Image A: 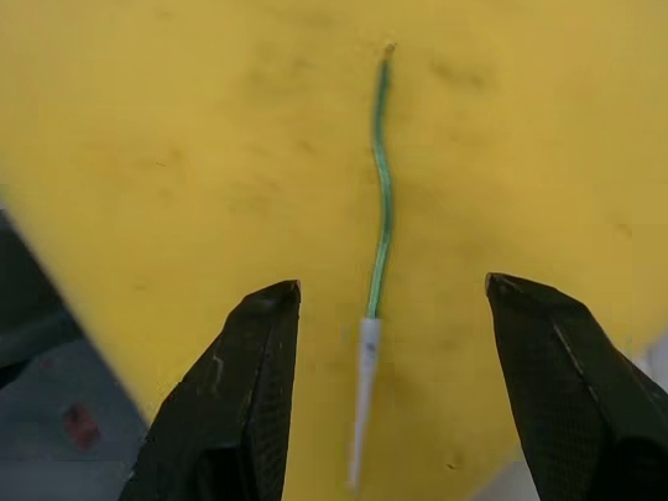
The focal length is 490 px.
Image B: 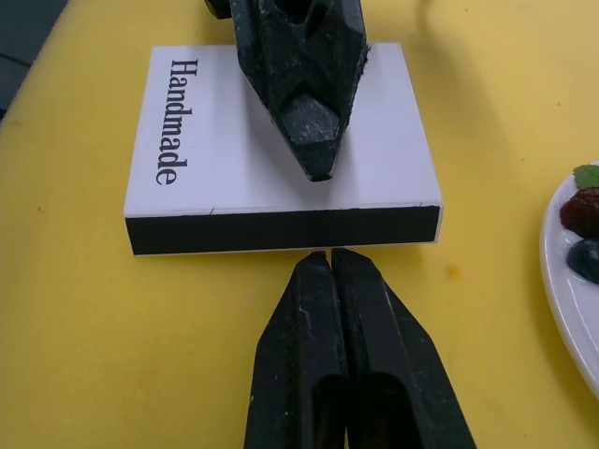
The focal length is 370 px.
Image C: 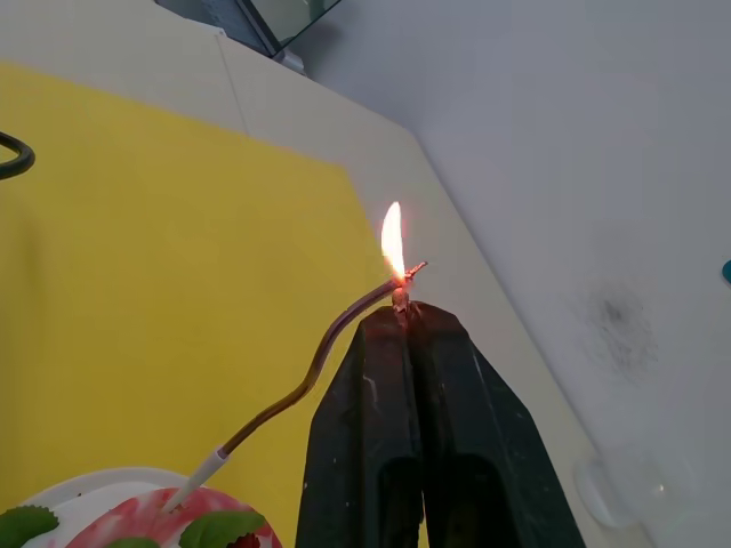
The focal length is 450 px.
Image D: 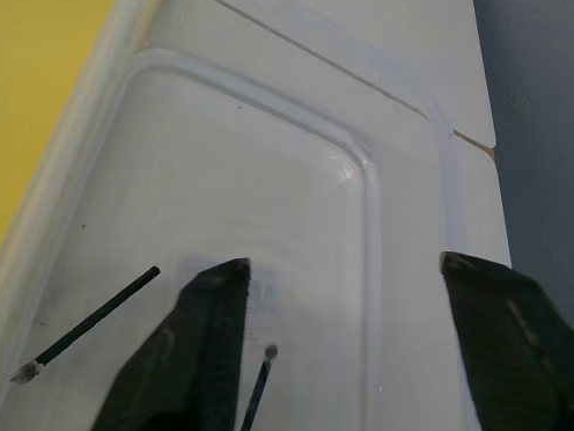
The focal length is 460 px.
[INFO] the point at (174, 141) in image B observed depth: 10.2cm
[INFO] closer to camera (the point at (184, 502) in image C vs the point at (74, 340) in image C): the point at (184, 502) in image C
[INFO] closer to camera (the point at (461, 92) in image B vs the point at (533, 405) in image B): the point at (533, 405) in image B
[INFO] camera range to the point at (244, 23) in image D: 24.6cm
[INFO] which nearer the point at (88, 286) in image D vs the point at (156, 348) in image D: the point at (156, 348) in image D
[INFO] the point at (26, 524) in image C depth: 14.6cm
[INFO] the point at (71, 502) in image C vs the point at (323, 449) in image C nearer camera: the point at (323, 449) in image C
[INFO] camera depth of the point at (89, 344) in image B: 8.7cm
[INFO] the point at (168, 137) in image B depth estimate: 10.2cm
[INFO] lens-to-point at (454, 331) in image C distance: 7.9cm
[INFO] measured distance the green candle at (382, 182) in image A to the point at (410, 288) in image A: 3.3cm
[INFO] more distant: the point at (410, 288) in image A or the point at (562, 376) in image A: the point at (410, 288) in image A
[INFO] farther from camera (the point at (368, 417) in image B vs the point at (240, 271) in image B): the point at (240, 271) in image B
